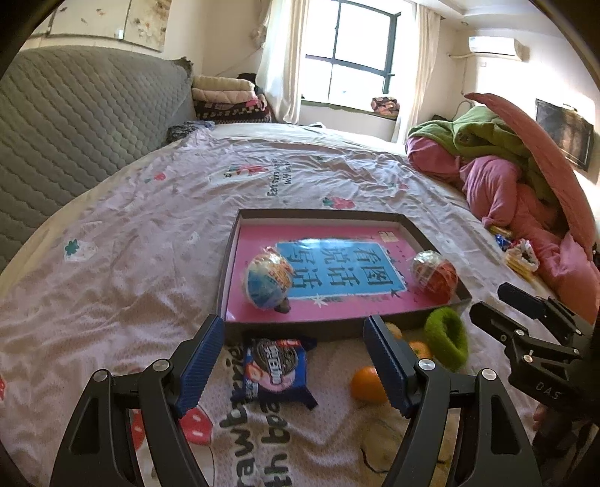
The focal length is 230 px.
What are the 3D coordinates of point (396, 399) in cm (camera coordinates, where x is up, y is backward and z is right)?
(-5.1, -6.7, 3.6)

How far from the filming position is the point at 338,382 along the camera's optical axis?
185 millimetres

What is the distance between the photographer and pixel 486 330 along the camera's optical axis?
0.120 m

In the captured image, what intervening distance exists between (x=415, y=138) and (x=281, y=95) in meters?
1.816

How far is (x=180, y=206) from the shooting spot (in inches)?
15.76

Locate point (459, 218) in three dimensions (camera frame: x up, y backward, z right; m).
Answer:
(0.097, -0.473, 0.409)

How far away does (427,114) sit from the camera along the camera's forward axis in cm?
230.8

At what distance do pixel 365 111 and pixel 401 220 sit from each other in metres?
2.764

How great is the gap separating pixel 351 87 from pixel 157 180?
3.415 meters

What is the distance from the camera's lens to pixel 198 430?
12.8 centimetres

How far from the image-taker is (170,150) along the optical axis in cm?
72.1

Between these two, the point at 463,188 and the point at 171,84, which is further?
the point at 171,84

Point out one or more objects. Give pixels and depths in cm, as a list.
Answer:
- bed (131, 232): 32.1 cm
- red ball (435, 275): 25.0 cm
- shallow dark box (393, 251): 35.3 cm
- blue cookie packet (275, 368): 17.3 cm
- blue-and-white ball (268, 281): 22.1 cm

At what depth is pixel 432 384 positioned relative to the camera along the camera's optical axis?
0.196ft

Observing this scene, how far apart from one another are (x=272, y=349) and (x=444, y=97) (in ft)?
12.078

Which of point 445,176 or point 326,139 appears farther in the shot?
point 326,139

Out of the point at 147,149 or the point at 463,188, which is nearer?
the point at 463,188

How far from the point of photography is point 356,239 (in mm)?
375
